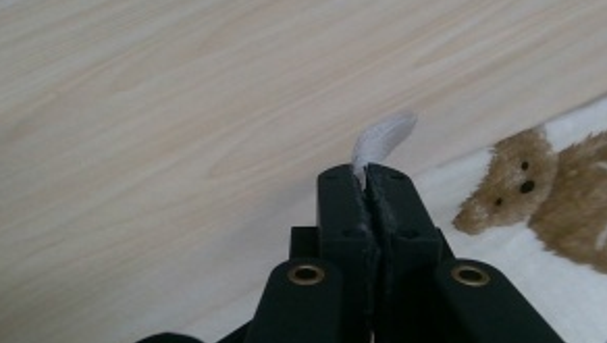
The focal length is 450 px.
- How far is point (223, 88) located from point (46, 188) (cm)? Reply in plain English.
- Around 8.3 cm.
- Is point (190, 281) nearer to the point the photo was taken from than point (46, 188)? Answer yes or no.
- Yes.
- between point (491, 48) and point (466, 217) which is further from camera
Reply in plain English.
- Point (491, 48) is more distant.
